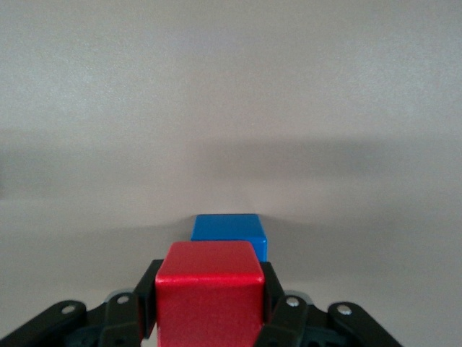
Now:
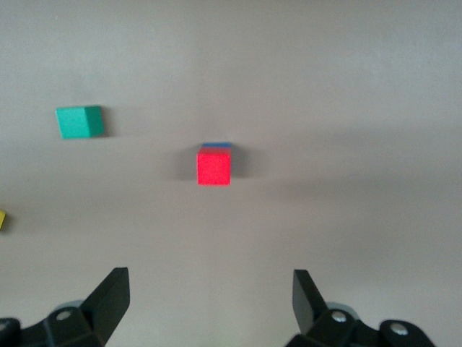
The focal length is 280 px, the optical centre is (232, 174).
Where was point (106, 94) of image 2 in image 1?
out of view
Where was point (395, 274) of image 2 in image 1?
out of view
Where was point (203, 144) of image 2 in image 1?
[194, 219]
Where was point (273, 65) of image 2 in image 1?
[361, 45]
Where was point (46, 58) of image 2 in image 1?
out of view
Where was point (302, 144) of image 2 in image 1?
[411, 221]
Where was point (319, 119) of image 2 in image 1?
[451, 168]
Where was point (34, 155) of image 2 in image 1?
out of view
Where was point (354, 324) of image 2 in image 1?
on the gripper
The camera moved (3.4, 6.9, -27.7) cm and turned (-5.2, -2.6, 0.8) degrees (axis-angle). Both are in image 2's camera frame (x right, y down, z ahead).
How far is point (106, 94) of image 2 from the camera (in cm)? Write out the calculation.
Match in image 1: out of view, so can't triangulate
Depth by eye ≈ 47.9 cm
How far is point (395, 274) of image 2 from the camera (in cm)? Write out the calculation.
Match in image 1: out of view, so can't triangulate
Depth by eye ≈ 58.0 cm
